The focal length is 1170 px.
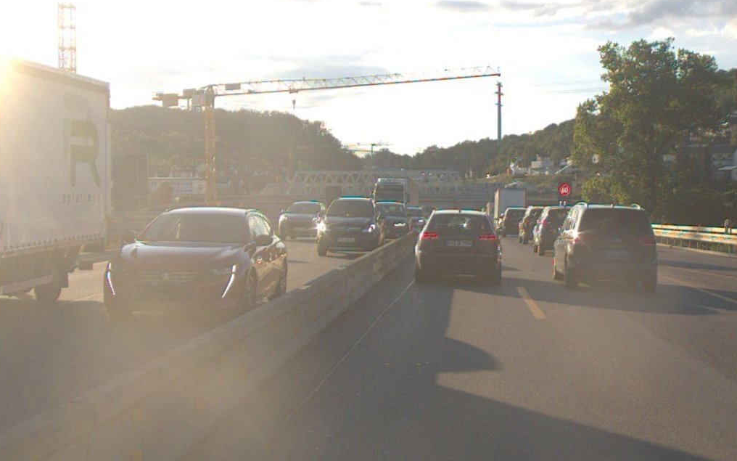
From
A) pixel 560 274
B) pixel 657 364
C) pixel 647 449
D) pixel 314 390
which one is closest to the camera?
pixel 647 449

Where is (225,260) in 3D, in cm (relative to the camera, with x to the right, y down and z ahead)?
(-185, 37, 1552)

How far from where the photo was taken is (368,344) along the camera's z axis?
13.2 meters

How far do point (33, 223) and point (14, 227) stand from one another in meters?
0.37

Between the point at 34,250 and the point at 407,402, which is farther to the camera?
the point at 34,250

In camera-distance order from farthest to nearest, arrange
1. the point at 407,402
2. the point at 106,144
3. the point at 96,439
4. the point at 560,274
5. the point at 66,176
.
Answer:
the point at 560,274 > the point at 106,144 > the point at 66,176 > the point at 407,402 > the point at 96,439

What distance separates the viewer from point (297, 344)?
11918 mm

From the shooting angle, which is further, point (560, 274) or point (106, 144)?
point (560, 274)

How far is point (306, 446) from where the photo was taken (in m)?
7.58

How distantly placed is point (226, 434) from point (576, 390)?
128 inches

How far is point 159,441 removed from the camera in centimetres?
668

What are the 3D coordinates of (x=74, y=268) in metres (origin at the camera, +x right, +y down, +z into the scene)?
(-4.54, 0.56, 18.84)

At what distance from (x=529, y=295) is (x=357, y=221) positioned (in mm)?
14796

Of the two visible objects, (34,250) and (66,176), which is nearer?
(34,250)

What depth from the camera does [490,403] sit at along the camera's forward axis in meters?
9.06

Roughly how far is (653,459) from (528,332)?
731cm

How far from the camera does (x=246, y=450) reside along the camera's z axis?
7551 mm

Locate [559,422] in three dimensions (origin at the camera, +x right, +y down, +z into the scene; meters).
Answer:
(1.37, 1.31, 8.31)

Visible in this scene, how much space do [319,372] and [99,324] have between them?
16.5 ft

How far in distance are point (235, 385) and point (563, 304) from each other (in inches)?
402

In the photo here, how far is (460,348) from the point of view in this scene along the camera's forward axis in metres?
12.6

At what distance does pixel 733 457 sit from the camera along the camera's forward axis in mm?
7090

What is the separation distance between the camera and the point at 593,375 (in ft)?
34.8
